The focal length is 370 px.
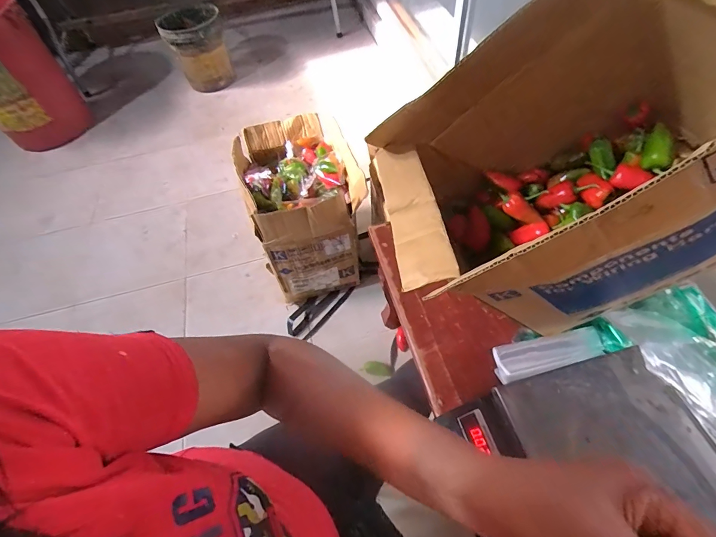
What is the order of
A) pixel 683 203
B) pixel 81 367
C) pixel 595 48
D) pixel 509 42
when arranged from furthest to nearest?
1. pixel 595 48
2. pixel 509 42
3. pixel 683 203
4. pixel 81 367

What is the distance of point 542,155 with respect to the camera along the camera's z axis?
2.193 ft

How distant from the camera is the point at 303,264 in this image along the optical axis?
3.539 feet

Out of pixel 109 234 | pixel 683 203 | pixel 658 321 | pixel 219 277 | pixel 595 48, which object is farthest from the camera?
pixel 109 234

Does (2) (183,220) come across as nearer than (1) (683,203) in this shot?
No

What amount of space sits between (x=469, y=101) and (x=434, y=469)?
1.642ft

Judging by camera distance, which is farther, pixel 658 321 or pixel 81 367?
pixel 658 321

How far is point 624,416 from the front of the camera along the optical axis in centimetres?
48.9

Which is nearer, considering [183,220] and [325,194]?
[325,194]

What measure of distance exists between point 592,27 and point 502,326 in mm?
472

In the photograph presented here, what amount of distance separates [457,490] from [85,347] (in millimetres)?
246

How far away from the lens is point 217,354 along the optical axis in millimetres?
317

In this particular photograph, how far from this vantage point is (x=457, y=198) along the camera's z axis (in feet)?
2.097

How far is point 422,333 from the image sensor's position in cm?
69.1

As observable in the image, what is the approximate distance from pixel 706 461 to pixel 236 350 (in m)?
0.576

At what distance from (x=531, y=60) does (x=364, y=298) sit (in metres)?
0.859

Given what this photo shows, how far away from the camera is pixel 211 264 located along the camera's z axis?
4.609ft

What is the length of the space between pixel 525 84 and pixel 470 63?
142 mm

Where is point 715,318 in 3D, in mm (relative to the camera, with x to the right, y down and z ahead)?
(587, 82, 601)

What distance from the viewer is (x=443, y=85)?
472mm

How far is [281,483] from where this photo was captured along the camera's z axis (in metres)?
0.387

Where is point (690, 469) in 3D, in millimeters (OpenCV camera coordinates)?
(414, 250, 455)

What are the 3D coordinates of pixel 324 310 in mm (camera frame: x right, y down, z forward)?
(-113, 140, 1231)
